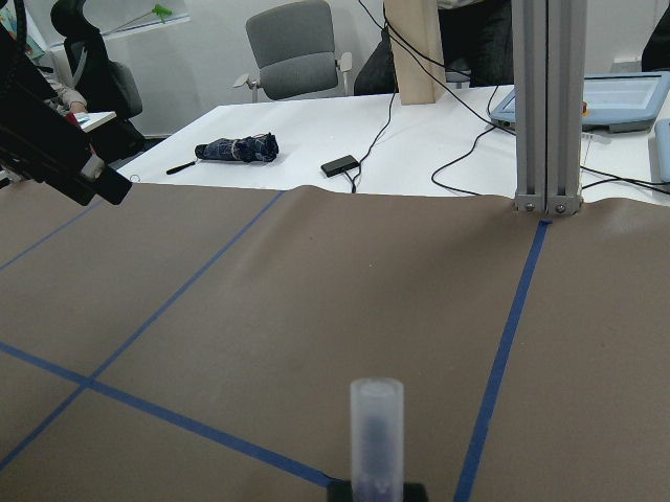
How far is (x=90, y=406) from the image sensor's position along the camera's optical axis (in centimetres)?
49.0

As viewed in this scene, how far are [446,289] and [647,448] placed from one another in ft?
0.727

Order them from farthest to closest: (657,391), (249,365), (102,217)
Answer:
(102,217)
(249,365)
(657,391)

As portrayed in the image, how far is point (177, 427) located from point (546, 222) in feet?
1.445

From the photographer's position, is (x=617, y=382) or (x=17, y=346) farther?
(x=17, y=346)

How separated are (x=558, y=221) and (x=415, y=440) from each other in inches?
12.22

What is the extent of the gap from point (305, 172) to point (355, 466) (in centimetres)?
96.1

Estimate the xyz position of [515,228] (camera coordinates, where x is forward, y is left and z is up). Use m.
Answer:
(0.553, -0.207, 0.024)

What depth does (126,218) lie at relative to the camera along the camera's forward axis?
847 millimetres

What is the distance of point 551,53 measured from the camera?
455 millimetres

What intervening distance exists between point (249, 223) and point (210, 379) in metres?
0.295

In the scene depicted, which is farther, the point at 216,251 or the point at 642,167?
the point at 642,167

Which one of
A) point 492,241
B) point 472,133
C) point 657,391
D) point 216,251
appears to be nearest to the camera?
point 657,391

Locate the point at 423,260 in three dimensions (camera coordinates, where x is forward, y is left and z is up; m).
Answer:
(0.550, -0.101, -0.013)

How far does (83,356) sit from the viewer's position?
560 mm

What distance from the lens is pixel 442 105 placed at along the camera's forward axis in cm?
119.2

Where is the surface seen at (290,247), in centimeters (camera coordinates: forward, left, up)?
(64.1, 5.9, 0.2)

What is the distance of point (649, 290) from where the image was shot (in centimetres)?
43.6

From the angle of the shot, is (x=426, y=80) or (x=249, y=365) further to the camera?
(x=426, y=80)

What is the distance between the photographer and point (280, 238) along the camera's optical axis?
66.4cm

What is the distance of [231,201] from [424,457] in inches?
21.67

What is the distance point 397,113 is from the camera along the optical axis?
1.222m

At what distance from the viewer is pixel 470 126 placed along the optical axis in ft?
3.463
